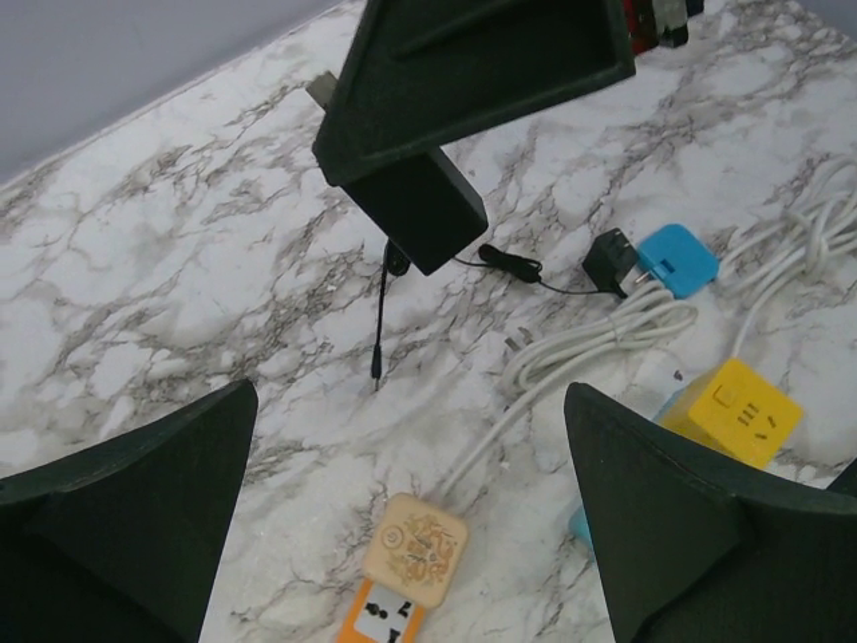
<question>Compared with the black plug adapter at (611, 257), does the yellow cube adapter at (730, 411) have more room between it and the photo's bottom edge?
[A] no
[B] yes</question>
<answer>A</answer>
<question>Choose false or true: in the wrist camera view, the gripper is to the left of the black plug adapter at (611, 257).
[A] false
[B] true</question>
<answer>B</answer>
